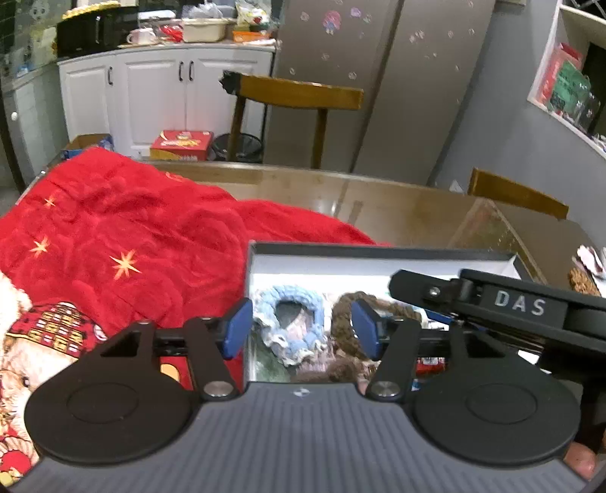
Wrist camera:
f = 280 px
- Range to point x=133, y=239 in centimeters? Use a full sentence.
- The photo places point x=133, y=239 at a depth of 24.8 cm.
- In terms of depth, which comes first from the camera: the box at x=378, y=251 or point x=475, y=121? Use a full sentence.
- Depth-wise, of the box at x=378, y=251 and point x=475, y=121, the nearer is the box at x=378, y=251.
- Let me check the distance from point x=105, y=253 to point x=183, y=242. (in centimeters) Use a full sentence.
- In the real scene, point x=105, y=253 and point x=183, y=242 are separated by 8.4 cm, point to point.
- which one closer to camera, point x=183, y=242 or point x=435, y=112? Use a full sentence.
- Between point x=183, y=242 and point x=435, y=112, the one closer to the camera is point x=183, y=242.
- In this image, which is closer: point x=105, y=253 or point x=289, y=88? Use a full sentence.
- Depth-wise, of point x=105, y=253 and point x=289, y=88, the nearer is point x=105, y=253.
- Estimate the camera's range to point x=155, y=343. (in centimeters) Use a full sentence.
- The z-distance from the camera to point x=155, y=343 is 8.2 cm.
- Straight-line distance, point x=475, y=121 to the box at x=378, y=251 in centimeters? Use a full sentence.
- A string stretched from point x=475, y=121 to the box at x=378, y=251 would measure 136.2 cm.
